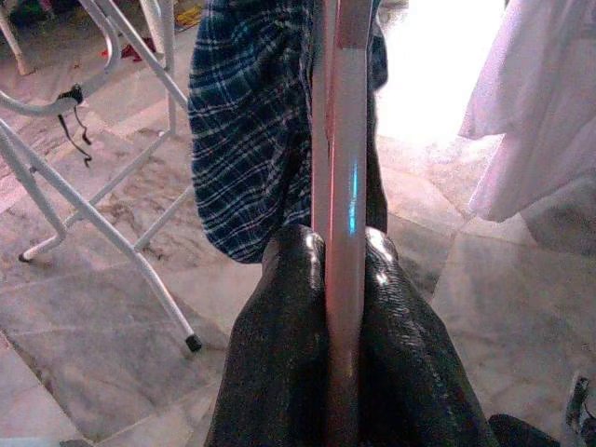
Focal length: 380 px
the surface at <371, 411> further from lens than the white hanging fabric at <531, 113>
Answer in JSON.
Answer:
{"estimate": false}
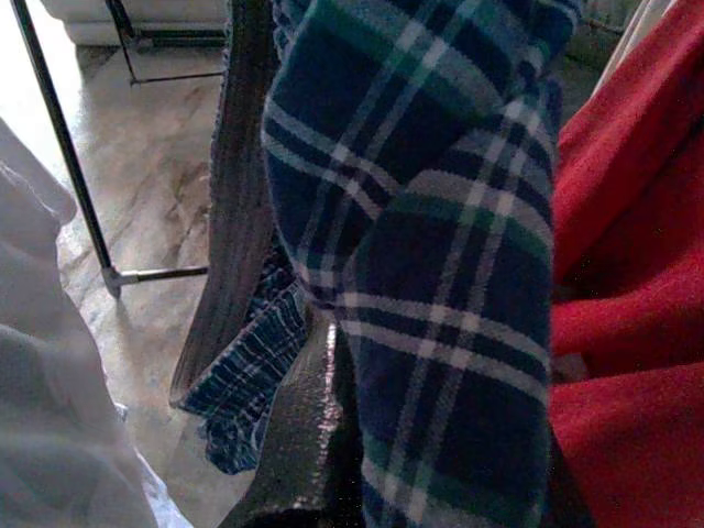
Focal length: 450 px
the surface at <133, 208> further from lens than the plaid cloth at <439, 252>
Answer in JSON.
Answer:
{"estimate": true}
